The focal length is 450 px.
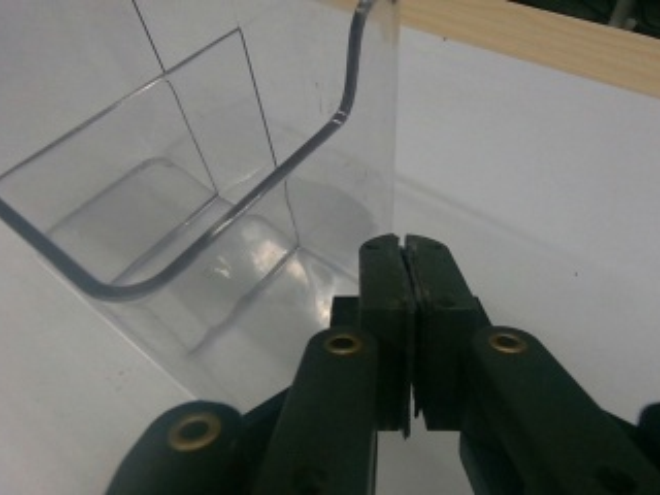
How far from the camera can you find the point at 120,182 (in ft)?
0.64

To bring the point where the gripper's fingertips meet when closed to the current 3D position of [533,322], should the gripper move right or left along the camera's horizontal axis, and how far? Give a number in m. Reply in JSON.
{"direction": "right", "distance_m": 0.047}

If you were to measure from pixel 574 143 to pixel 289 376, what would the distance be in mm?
148

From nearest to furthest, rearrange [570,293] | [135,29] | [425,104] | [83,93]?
[570,293] → [425,104] → [83,93] → [135,29]

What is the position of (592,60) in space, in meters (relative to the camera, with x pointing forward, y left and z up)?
(0.247, -0.151, 0.108)

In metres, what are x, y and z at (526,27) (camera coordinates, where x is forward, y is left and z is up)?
(0.274, -0.125, 0.139)

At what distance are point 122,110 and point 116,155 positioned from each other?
0.114ft

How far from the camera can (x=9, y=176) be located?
0.671 feet

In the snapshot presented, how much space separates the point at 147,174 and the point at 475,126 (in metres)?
0.14

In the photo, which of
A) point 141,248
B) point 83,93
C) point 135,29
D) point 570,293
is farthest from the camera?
point 135,29

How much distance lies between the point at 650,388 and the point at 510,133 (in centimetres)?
11.3

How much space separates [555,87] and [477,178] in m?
0.07

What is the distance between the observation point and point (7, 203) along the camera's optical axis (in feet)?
0.61

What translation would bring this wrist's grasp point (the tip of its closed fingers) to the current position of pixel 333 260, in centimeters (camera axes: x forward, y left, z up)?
(4.5, 1.5, 0.2)

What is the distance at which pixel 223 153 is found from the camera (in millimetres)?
199

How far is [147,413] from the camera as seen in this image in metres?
0.13

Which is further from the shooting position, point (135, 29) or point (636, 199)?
point (135, 29)

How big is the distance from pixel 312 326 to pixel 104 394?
65mm

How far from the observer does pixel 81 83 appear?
0.24 meters

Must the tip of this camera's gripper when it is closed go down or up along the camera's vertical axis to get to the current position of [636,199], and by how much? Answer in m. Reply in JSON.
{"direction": "up", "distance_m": 0.024}

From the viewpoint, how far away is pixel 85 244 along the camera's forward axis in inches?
6.89

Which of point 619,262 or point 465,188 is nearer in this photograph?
point 619,262

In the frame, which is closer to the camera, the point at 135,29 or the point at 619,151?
the point at 619,151

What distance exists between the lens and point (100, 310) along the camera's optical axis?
156mm

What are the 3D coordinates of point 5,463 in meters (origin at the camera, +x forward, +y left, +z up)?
(0.129, 0.089, -0.059)

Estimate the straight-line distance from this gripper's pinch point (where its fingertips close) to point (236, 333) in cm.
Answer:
6.1

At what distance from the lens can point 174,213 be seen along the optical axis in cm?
18.0
